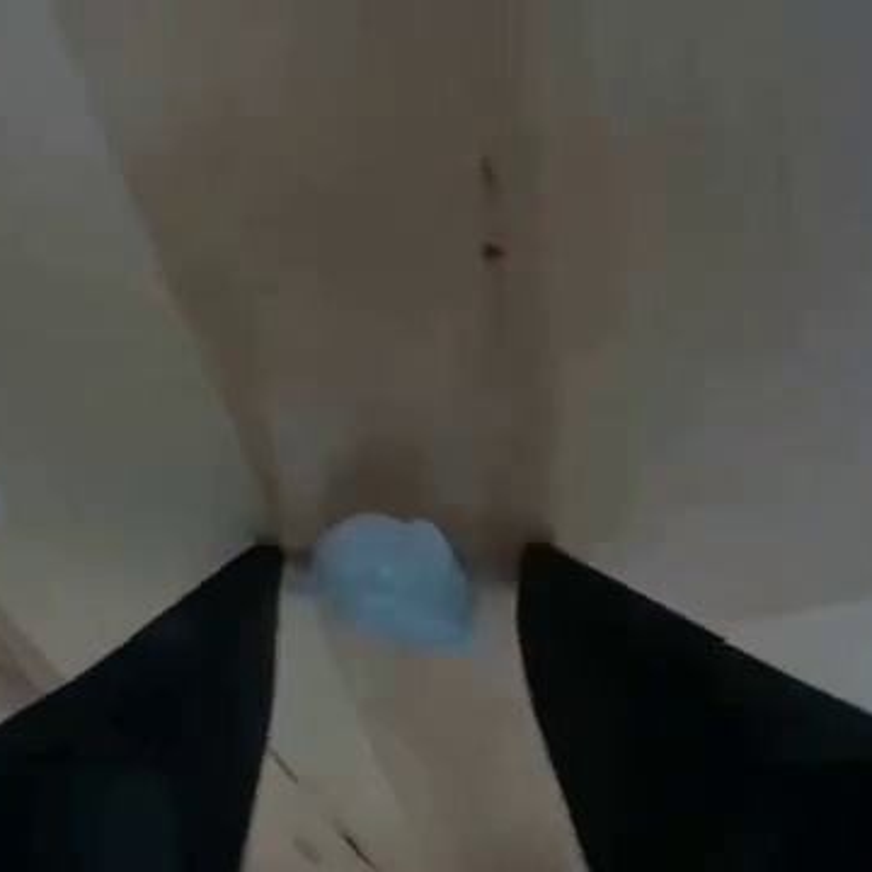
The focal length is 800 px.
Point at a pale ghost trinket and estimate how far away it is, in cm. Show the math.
Position in the image: (388, 577)
Opposite edges: (306, 570), (472, 590)
Apparent span = √((472 − 306)² + (590 − 570)²) = 167 px
Real span ≈ 2.1 cm
Distance = focal length × real span ÷ apparent span = 800 × 2.1 ÷ 167 = 10.1 cm
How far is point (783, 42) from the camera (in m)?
0.066
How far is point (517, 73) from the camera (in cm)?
6.7
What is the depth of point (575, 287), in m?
0.078
